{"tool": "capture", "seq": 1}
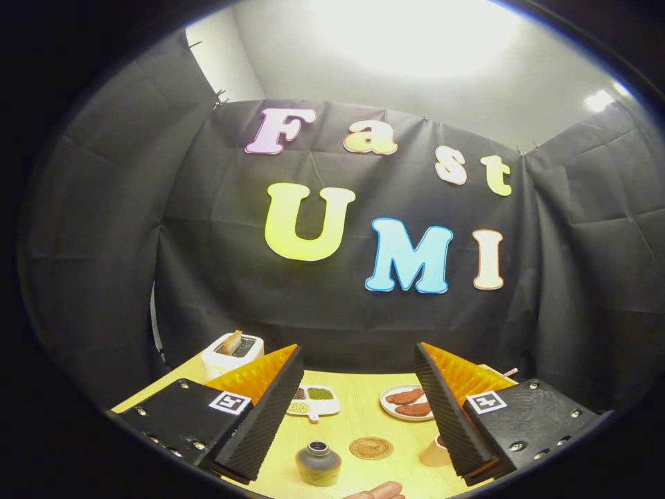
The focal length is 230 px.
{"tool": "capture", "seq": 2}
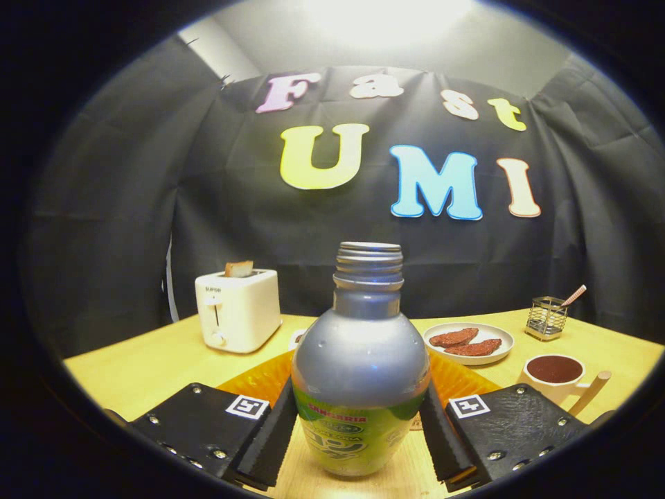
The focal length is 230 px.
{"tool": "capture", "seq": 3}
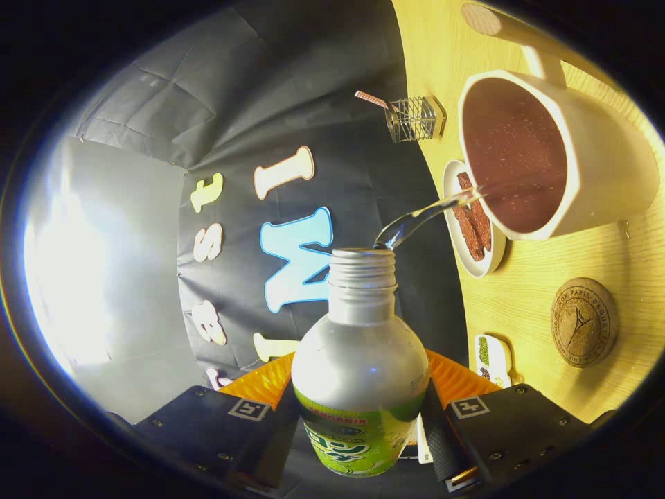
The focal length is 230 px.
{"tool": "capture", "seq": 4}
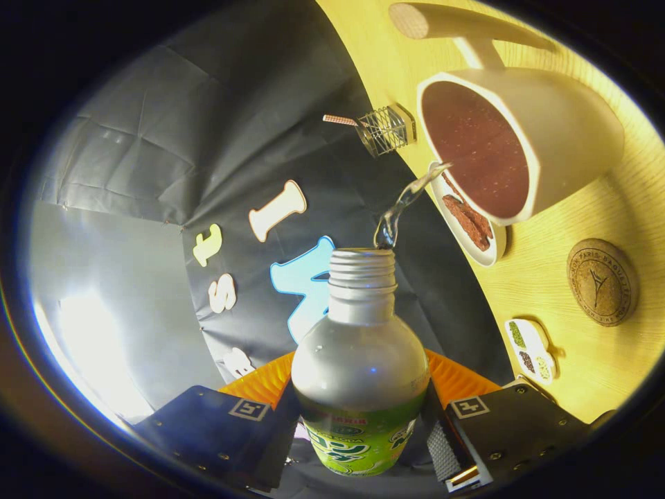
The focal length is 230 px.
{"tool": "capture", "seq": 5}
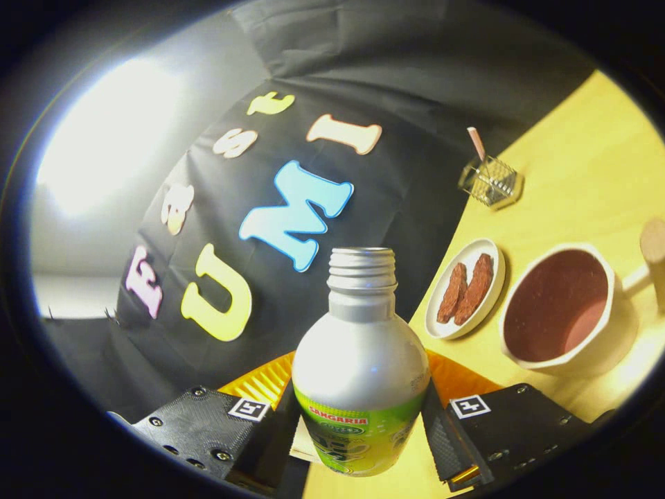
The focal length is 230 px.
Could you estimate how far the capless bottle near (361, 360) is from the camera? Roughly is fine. 3 inches.
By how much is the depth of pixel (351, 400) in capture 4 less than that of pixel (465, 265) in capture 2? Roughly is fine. 22 inches.
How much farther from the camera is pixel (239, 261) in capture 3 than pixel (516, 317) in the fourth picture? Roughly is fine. 23 inches.
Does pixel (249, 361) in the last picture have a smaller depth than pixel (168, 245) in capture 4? Yes.
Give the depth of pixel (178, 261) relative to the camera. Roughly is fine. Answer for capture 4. 50 inches.
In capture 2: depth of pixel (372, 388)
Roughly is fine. 3 inches.
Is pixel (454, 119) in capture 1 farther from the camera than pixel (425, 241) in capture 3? Yes.
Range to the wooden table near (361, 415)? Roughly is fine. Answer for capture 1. 15 inches.
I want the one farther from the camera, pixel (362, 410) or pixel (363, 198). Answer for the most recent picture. Pixel (363, 198).
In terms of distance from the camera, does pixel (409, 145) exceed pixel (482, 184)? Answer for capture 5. Yes.
